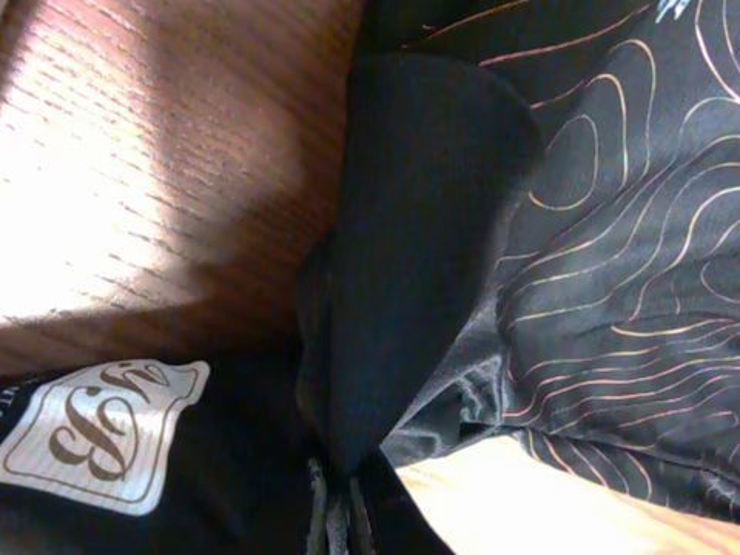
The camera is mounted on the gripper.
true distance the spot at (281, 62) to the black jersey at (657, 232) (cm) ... 14.7
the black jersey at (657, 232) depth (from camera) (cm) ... 18.9
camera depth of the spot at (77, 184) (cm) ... 11.9
